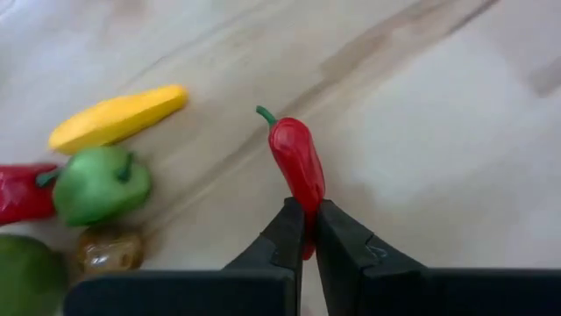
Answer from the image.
What's the range from the camera to the small green apple at pixel (98, 183)? Round it. Don't use digits.
four inches
Q: distance between the small green apple at pixel (98, 183) and the red chili pepper at pixel (298, 161)? Round it. Don't use digits.
three inches
How far is the larger green fruit at pixel (27, 281) from the yellow squash at pixel (116, 116)? Round it. Don't use digits.
three inches
Give me the depth of the red chili pepper at pixel (298, 161). Round it. Don't use digits.
four inches
